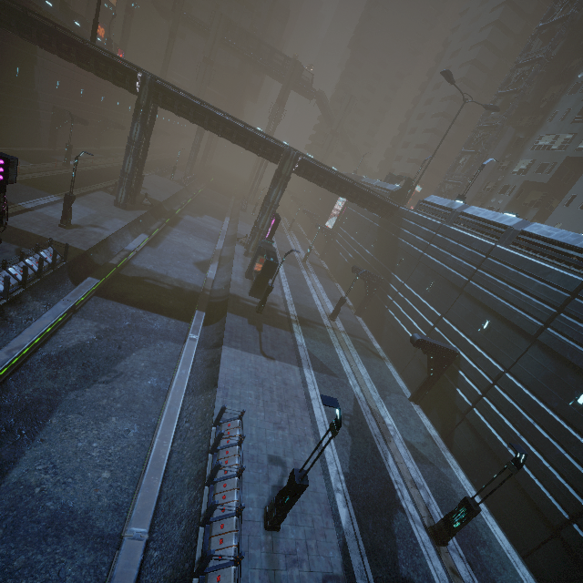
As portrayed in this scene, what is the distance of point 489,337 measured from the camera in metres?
18.0

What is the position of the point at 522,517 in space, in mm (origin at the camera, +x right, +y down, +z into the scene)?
(10868, 10653, 13719)

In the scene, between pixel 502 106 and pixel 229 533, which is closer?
pixel 229 533

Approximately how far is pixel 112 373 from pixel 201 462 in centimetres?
616

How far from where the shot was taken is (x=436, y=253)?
2434cm

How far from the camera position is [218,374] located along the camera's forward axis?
1515 centimetres

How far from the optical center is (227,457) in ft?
35.3

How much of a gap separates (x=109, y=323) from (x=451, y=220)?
2631 cm

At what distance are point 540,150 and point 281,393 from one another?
41874 millimetres

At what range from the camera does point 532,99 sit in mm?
37031

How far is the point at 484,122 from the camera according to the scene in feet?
135

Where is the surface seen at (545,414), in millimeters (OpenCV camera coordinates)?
(12225, 5948, 14047)

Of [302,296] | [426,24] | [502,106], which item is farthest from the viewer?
[426,24]

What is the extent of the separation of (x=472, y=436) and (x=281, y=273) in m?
22.4

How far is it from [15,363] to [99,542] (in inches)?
310

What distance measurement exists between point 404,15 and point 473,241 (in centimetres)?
8451

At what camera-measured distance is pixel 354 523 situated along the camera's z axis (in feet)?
37.0

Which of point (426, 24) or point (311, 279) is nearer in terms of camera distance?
point (311, 279)

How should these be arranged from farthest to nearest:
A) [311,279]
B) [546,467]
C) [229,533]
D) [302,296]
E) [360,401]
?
[311,279] > [302,296] > [360,401] > [546,467] > [229,533]

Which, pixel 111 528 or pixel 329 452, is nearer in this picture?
pixel 111 528

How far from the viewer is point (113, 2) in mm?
55906

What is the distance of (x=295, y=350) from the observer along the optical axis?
20.2 meters

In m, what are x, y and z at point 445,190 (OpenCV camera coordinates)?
(23.12, -15.08, 43.66)
